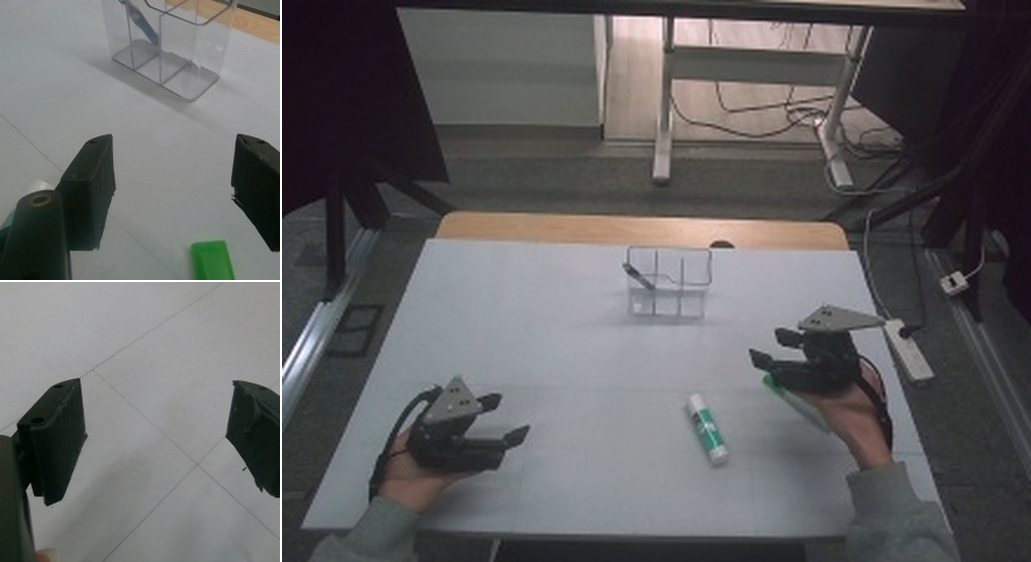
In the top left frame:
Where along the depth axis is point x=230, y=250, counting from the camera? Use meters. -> 0.175 m
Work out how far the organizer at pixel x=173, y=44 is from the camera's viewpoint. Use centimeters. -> 22.8 cm
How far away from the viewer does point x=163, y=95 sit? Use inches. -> 10.8 in
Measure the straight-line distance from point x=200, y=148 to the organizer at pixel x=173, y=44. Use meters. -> 0.097 m
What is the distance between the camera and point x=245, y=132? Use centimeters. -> 23.7 cm
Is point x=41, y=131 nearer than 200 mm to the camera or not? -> Nope
